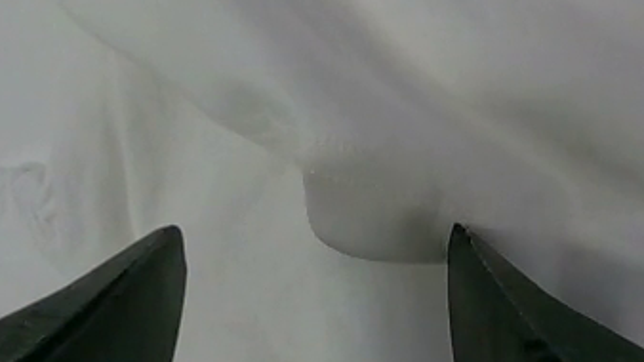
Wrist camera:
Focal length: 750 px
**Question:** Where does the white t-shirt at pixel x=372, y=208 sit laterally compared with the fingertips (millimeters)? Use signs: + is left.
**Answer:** -13

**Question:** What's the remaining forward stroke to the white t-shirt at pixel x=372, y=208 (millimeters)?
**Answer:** 20

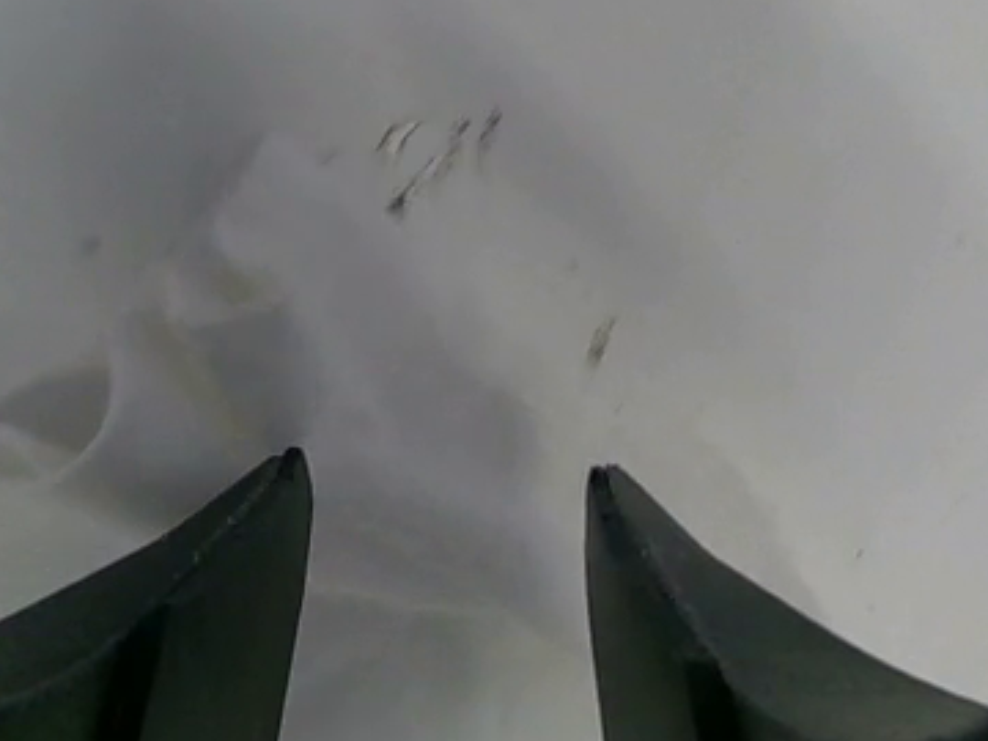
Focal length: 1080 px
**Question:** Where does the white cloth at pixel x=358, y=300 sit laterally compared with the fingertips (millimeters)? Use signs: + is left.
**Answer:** 16

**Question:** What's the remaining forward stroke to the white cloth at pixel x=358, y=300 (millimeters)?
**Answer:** 39

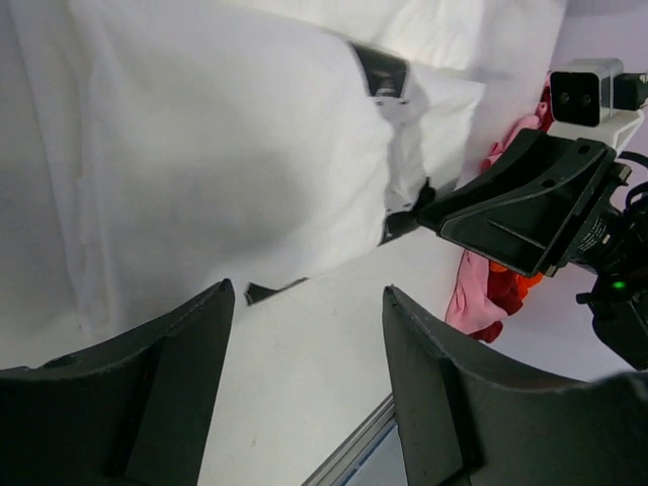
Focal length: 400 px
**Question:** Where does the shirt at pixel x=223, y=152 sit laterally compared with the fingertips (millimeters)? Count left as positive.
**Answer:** 28

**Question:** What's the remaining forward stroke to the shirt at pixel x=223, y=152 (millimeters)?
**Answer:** 29

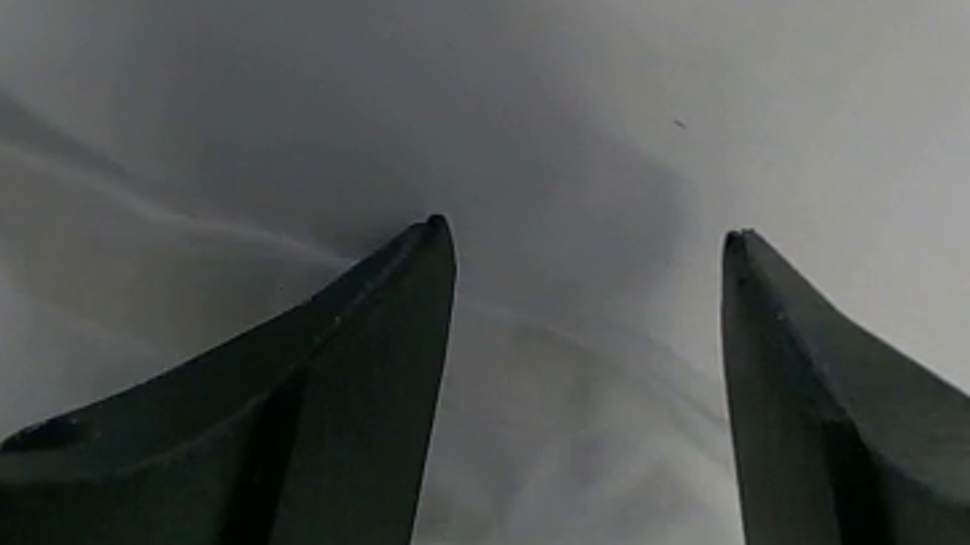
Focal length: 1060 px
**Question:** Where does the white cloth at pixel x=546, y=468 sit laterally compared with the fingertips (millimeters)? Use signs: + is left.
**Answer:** 6

